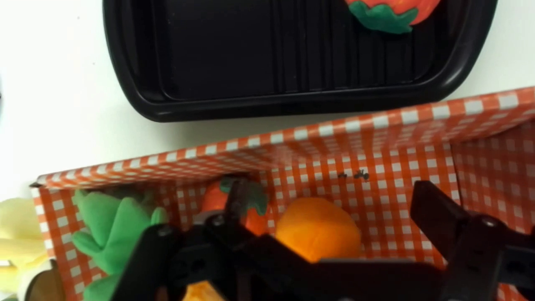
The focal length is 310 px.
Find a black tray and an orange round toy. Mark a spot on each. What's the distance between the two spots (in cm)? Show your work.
Black tray: at (229, 59), depth ~ 23.4 cm
Orange round toy: at (318, 231), depth ~ 17.3 cm
Gap across the image ~ 12.9 cm
Depth gap = 23.4 - 17.3 = 6.1 cm
Distance = sqrt(gap across the image**2 + depth gap**2) = sqrt(12.9**2 + 6.1**2) = 14.3 cm
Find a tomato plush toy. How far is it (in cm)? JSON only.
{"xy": [389, 16], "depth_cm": 17.0}
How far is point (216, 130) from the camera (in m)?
0.25
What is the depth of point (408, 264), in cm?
9.4
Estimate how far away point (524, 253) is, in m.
0.11
